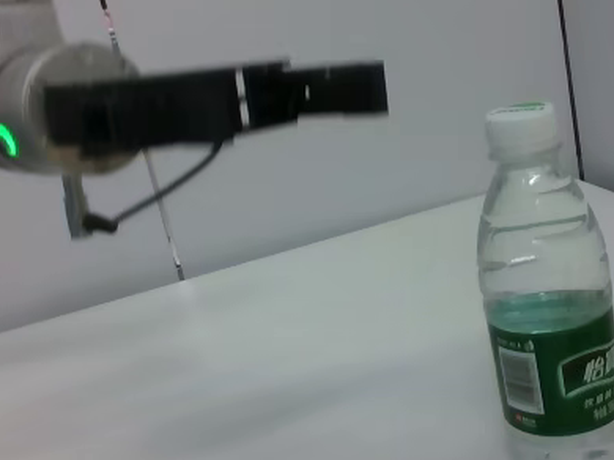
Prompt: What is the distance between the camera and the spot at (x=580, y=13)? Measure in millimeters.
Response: I'd say 858 mm.

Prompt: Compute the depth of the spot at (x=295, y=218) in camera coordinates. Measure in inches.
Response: That's 35.0 in.

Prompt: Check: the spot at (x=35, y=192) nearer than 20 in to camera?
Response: No.

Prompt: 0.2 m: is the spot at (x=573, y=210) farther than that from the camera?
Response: Yes.

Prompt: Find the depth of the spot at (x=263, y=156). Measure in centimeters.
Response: Its depth is about 86.7 cm.

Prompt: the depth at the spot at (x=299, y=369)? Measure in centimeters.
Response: 63.2 cm, roughly.

